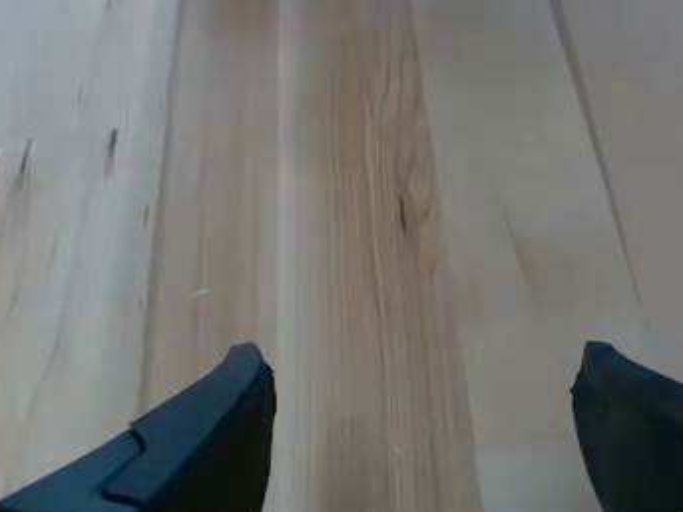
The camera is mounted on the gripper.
Q1. Work out how far the spot at pixel [216, 479] is from the camera's viewpoint. (Unit: centimetres)
A1. 7.5 cm

Q2. Which is at a greater distance from the camera, the spot at pixel [92, 423] or the spot at pixel [590, 22]?
A2. the spot at pixel [590, 22]

Q3. The spot at pixel [504, 507] is less than 18 cm from camera, true?
A3. yes

Q4. Please report the distance between the lens and the spot at pixel [367, 176]. (Unit: centimetres)
A4. 17.8 cm

Q5. The spot at pixel [429, 194] is how far from the camera? (Unit: centimetres)
A5. 17.3 cm

Q6. Where along the depth axis is the spot at pixel [224, 259], counting from the camera? (Unit: centimetres)
A6. 17.0 cm

Q7. Please compute the straight-line distance between the spot at pixel [590, 22] and the spot at pixel [429, 194]. (Unit: centimetres)
A7. 8.2 cm

Q8. Quick check: how far is the spot at pixel [92, 423] from the spot at pixel [367, 176]? (Unit: centimetres)
A8. 9.3 cm

